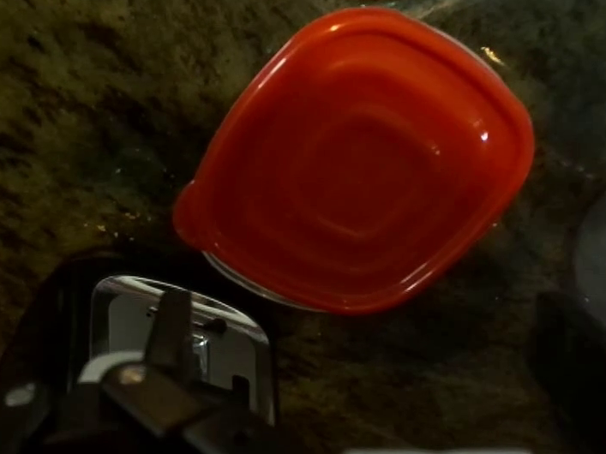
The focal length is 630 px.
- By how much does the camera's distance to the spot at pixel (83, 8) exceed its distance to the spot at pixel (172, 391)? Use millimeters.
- approx. 232 millimeters
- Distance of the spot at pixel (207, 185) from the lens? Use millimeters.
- approx. 305 millimeters
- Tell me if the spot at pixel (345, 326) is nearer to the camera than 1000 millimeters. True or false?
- true
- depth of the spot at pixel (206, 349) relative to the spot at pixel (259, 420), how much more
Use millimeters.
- approx. 308 millimeters
